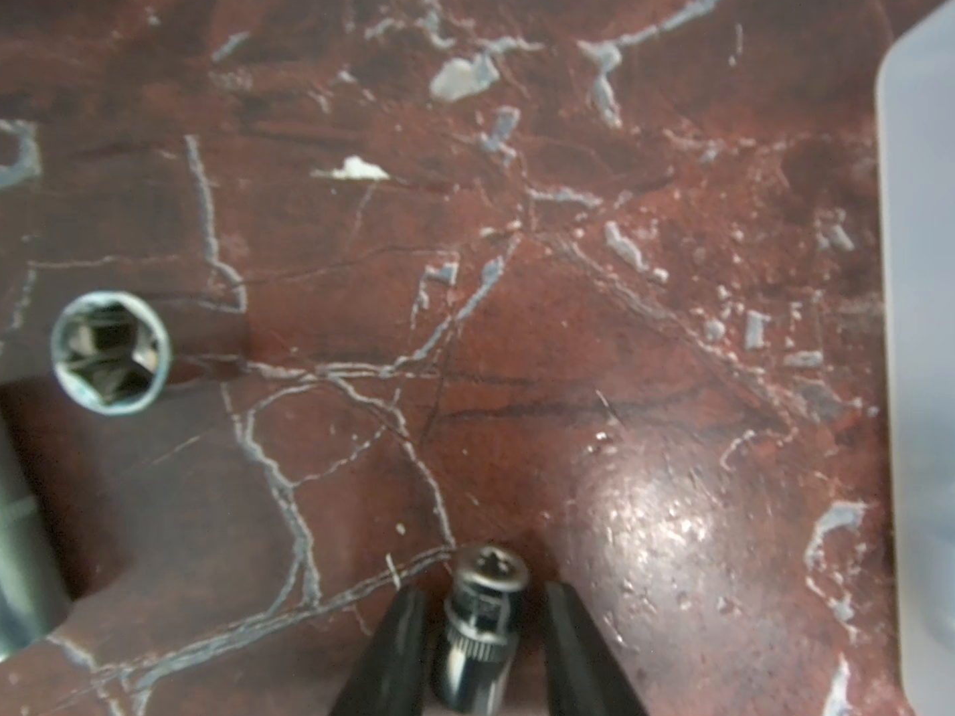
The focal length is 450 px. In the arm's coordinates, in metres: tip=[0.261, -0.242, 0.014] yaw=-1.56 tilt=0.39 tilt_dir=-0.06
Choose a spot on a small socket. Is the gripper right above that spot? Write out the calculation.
Small socket: pixel (478, 625)
Where the gripper would land: (482, 602)
Error right in the picture: about -0.001 m
Error up in the picture: about -0.001 m
Picture right, in the arm's axes = (cos(yaw), sin(yaw)) = (cos(-1.56), sin(-1.56)) = (0.011, -1.000)
Picture up, in the arm's axes = (-sin(yaw), cos(yaw)) = (1.000, 0.011)
Move = error right * picture right + error up * picture up = -0.001 * (0.011, -1.000) + (-0.001) * (1.000, 0.011) = (-0.001, 0.001) m
New position = tip + move = (0.261, -0.242) + (-0.001, 0.001) = (0.260, -0.241) m
Length of the move = sqrt((-0.001)^2 + 0.001^2) = 0.001 m
Lined up (within 0.02 m)? 0.001 < 0.02, so yes
